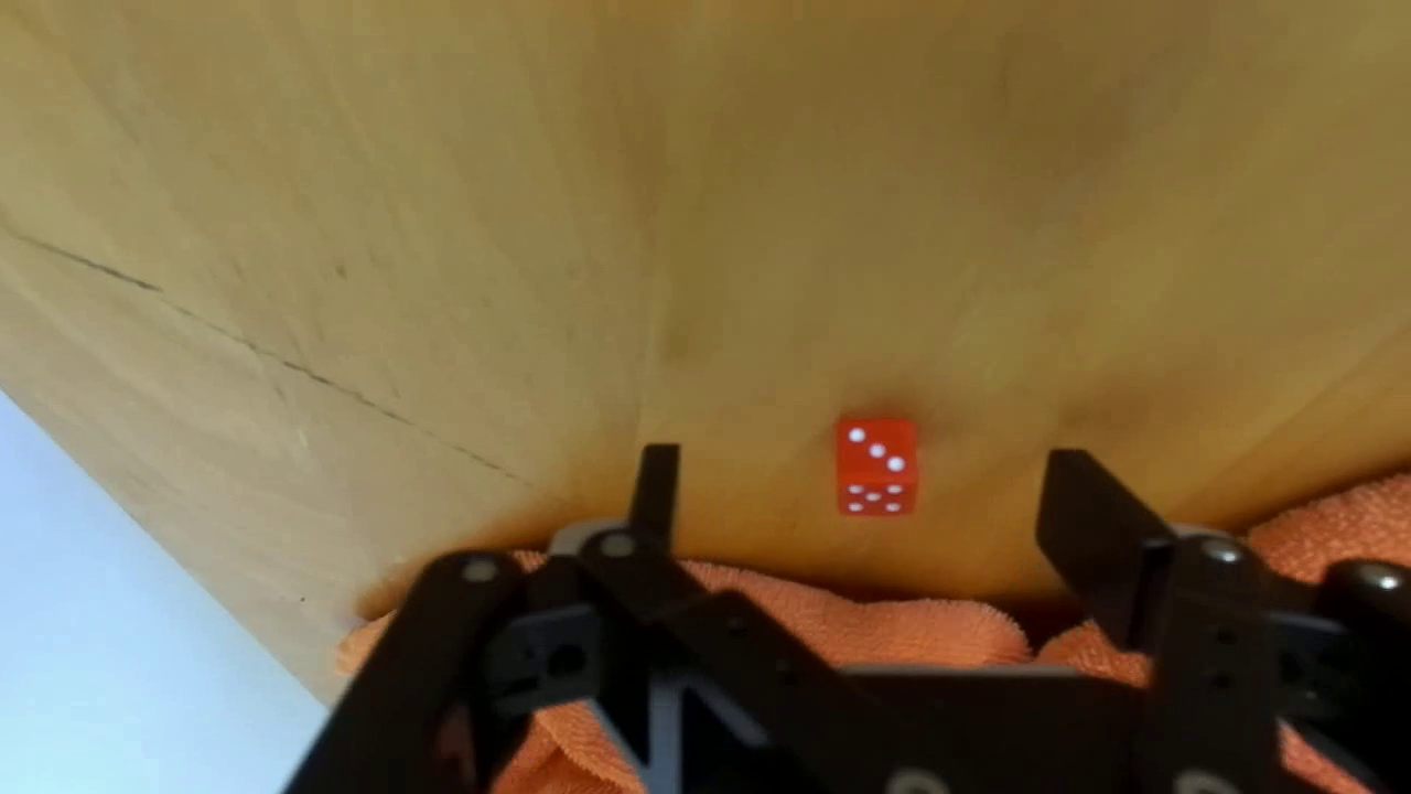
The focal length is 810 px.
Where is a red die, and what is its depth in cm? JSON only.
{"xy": [878, 467], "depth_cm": 16.6}
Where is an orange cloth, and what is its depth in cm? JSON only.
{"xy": [883, 629], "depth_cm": 22.0}
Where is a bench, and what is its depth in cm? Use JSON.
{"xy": [441, 165], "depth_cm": 12.3}
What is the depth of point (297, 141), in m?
0.121
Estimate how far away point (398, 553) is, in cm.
24.4
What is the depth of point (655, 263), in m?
0.136
